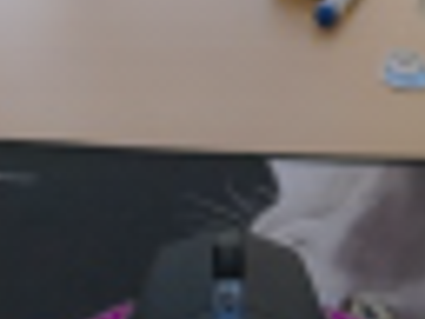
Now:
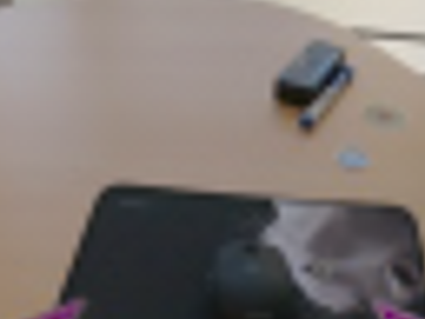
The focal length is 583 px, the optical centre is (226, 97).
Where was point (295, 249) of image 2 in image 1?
[321, 262]
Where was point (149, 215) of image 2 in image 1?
[39, 196]
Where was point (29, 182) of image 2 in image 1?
out of view
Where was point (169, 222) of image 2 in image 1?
[71, 212]
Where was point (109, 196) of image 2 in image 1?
out of view
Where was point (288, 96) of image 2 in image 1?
out of view
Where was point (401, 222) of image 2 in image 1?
out of view
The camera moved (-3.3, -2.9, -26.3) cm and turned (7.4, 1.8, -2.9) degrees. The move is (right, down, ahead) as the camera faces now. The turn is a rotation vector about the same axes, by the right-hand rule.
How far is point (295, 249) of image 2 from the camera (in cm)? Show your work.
Same point in image 1: (321, 262)
Lens distortion: too large to triangulate
Depth by eye ≈ 49.5 cm
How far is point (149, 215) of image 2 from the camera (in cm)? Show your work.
Same point in image 1: (39, 196)
Lens distortion: too large to triangulate
Depth by eye ≈ 52.5 cm
